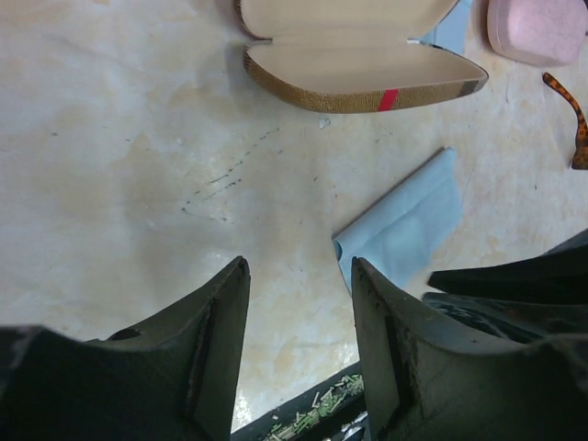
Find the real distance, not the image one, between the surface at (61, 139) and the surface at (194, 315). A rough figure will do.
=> 4 inches
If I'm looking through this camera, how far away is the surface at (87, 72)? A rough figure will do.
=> 5 inches
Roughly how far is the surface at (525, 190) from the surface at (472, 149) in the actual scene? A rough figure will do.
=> 5 inches
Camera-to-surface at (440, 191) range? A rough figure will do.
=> 11 inches
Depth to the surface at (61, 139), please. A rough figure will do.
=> 5 inches
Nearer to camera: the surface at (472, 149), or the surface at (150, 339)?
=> The surface at (150, 339)
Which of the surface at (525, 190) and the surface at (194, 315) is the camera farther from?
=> The surface at (525, 190)
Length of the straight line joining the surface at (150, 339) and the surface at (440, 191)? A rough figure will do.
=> 10 inches
